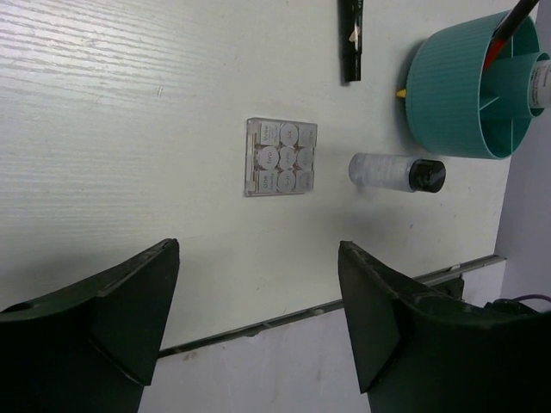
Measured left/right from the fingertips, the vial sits twelve centimetres to the right.
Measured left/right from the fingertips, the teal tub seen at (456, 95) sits nineteen centimetres to the right.
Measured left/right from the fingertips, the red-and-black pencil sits twenty-three centimetres to the right.
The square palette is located sixteen centimetres from the end effector's fingertips.
